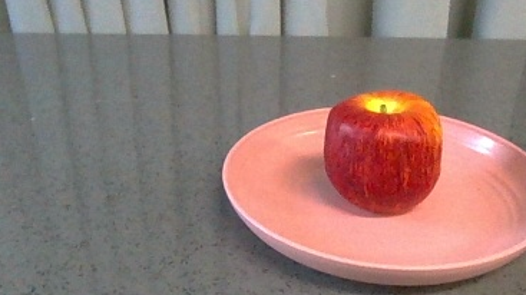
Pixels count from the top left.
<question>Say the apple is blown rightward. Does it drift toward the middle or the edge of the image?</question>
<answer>the edge</answer>
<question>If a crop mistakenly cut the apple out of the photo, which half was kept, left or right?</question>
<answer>left</answer>
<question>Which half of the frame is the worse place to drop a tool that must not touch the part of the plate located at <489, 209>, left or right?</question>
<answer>right</answer>
